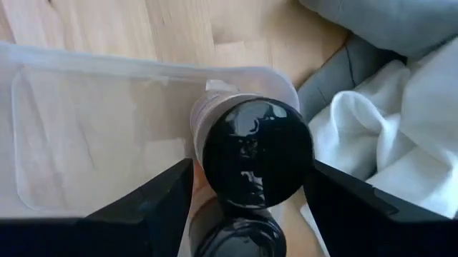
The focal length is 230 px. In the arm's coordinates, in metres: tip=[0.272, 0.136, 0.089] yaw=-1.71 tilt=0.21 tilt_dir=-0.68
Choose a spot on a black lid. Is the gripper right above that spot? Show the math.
Black lid: at (258, 154)
Spot straight below the gripper: (250, 167)
Gap right in the picture ~ -0.002 m
Gap up in the picture ~ 0.013 m
Picture right, in the arm's axes = (cos(yaw), sin(yaw)) = (cos(-1.71), sin(-1.71)) = (-0.139, -0.990)
Picture up, in the arm's axes = (-sin(yaw), cos(yaw)) = (0.990, -0.139)
Move = gap right * picture right + gap up * picture up = -0.002 * (-0.139, -0.990) + 0.013 * (0.990, -0.139) = (0.013, 0.000) m
Goal = tip + move = (0.272, 0.136) + (0.013, 0.000) = (0.285, 0.136) m
Length of the move = sqrt(0.013**2 + 0.000**2) = 0.013 m
Lined up (within 0.02 m)? 0.013 < 0.02, so yes
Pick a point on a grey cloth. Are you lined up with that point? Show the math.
Grey cloth: at (406, 26)
Spot straight below the gripper: (250, 167)
Gap right in the picture ~ 0.106 m
Gap up in the picture ~ 0.074 m
Picture right, in the arm's axes = (cos(yaw), sin(yaw)) = (cos(-1.71), sin(-1.71)) = (-0.139, -0.990)
Picture up, in the arm's axes = (-sin(yaw), cos(yaw)) = (0.990, -0.139)
Move = gap right * picture right + gap up * picture up = 0.106 * (-0.139, -0.990) + 0.074 * (0.990, -0.139) = (0.059, -0.115) m
Goal = tip + move = (0.272, 0.136) + (0.059, -0.115) = (0.331, 0.021) m
Length of the move = sqrt(0.059**2 + (-0.115)**2) = 0.129 m
Lined up (within 0.02 m)? 0.129 >= 0.02, so no
